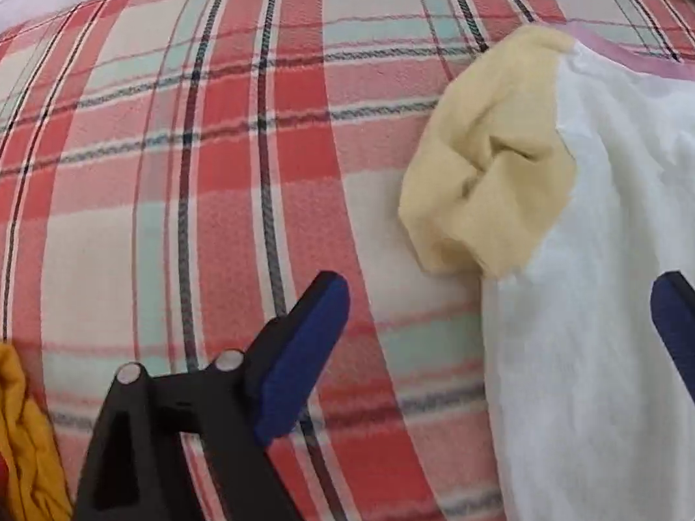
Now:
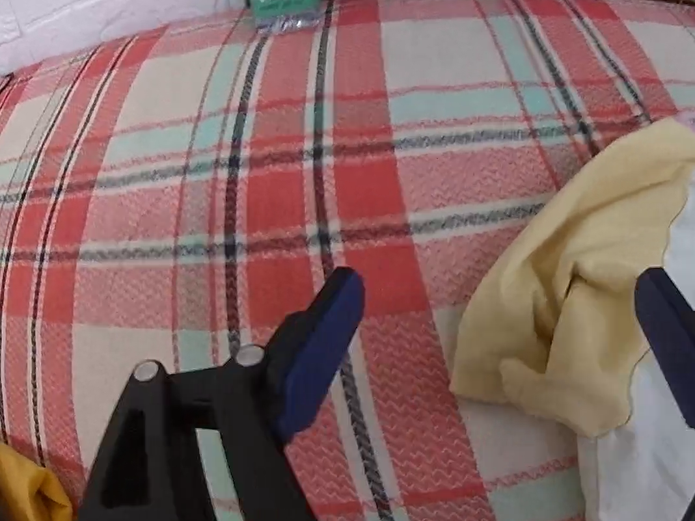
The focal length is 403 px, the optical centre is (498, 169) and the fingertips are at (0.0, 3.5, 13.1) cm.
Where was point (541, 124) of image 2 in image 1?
[447, 45]
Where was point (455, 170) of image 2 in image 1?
[370, 75]
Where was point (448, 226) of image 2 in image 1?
[359, 114]
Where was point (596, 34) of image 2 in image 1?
out of view
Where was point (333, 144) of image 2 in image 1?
[276, 58]
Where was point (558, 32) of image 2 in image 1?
out of view
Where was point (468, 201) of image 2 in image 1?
[377, 97]
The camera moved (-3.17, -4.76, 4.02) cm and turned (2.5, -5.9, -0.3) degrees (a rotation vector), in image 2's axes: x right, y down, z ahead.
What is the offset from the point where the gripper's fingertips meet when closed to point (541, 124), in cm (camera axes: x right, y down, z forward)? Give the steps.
In image 1: (447, 45)
Lens distortion: too large to triangulate
Estimated depth ≈ 23.2 cm
Right of the camera = (x − centre x) × depth / focal length = (541 − 498) × 23.2 / 403 = 2.5 cm
Down from the camera = (y − centre y) × depth / focal length = (124 − 169) × 23.2 / 403 = -2.6 cm
From the fingertips = (right, down, depth) − fingertips = (2.5, -2.6, 23.2) − (0.0, 3.5, 13.1) = (2.5, -6.1, 10.1) cm
Would the fingertips close on that exact spot? no
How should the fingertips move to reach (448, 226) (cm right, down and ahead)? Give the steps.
In image 1: (359, 114)
Lens distortion: small
Without the rotation = (359, 114) rotated by (-2.5, 5.9, 0.3) degrees = (405, 133)
Disparity in y = 133 − 226 = -93 px
Pixels from centre = 133 − 169 = -36 px
Depth = (focal length × move down − pixels from centre × move ahead) / disparity = (403 × (-4.76) − (-36) × 4.02) / (-93) = (-1918.28 − (-144.72)) / (-93) = -1773.56 / (-93) = 19.1 cm
Right of the camera = (x − centre x) × depth / focal length = (448 − 498) × 19.1 / 403 = -2.4 cm
Down from the camera = (y − centre y) × depth / focal length = (226 − 169) × 19.1 / 403 = 2.7 cm
From the fingertips = (right, down, depth) − fingertips = (-2.4, 2.7, 19.1) − (0.0, 3.5, 13.1) = (-2.4, -0.8, 6.0) cm
Would the fingertips close on that exact spot? no
